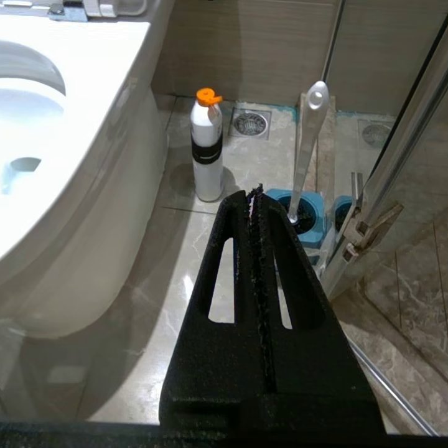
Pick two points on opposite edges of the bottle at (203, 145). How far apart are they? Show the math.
Physical size ≈ 5.8 cm
Endpoints: (192, 145), (222, 145)
Size in pixels = 222 - 192 = 30 px
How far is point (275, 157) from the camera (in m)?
0.96
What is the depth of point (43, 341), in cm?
75.6
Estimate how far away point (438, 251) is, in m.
0.79
